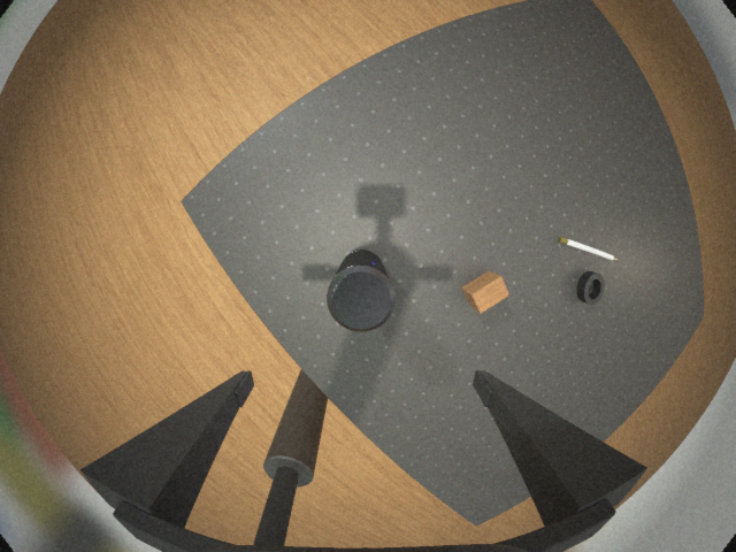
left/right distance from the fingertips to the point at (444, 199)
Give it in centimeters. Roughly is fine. 10 right
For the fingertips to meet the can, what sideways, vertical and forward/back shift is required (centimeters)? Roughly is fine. 0 left / 1 up / 11 forward
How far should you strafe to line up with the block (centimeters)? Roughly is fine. 14 right
